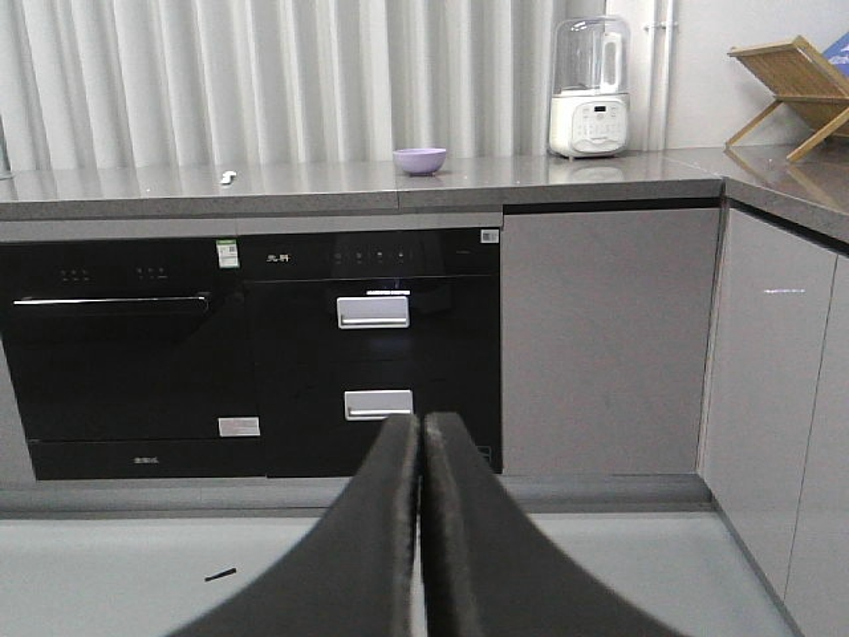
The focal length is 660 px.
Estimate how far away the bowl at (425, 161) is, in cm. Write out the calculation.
Actual span ≈ 11.5 cm
Edge pixels: (396, 163), (444, 160)
Apparent span = √((444 − 396)² + (163 − 160)²) = 48 px
Distance = focal length × actual span / apparent span = 660 × 11.5 / 48 = 158.1 cm
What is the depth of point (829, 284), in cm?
100.5
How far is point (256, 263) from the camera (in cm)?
147.4
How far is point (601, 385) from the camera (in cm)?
153.2
